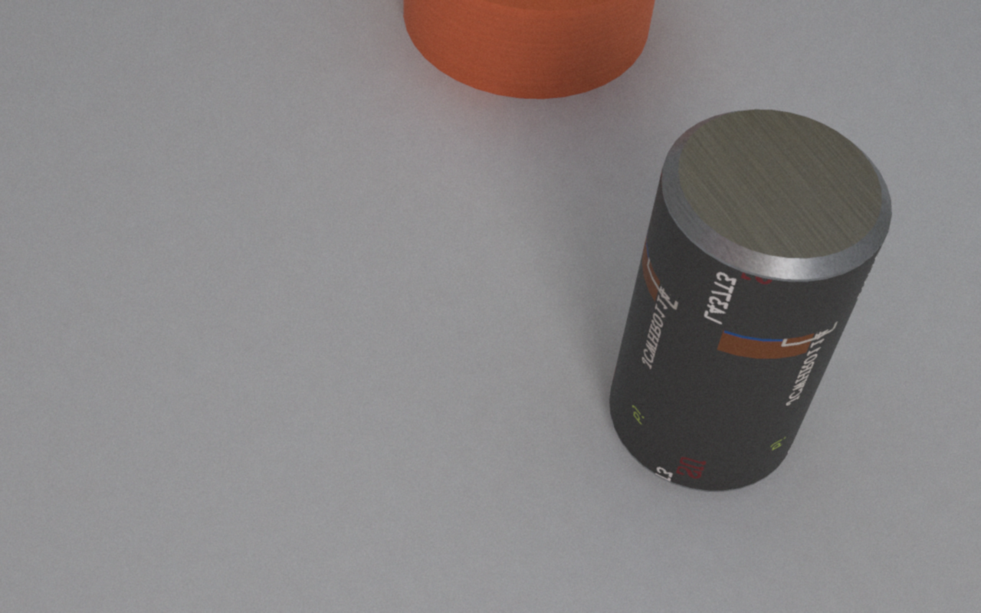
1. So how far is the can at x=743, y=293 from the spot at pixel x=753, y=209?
0.024 m.
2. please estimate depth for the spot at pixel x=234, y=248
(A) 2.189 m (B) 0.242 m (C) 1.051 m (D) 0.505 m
(D)
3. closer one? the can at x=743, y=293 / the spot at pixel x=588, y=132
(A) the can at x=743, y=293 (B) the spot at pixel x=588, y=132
(A)
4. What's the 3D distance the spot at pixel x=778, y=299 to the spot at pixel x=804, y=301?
0.008 m.
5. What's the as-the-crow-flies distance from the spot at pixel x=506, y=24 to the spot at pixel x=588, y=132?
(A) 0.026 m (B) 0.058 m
(B)
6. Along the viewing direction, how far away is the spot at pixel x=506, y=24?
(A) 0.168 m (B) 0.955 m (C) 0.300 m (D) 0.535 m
(D)
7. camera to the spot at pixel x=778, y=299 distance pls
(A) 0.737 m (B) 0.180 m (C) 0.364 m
(C)
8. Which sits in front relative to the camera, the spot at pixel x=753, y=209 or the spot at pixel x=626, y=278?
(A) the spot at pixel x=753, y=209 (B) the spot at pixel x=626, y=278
(A)
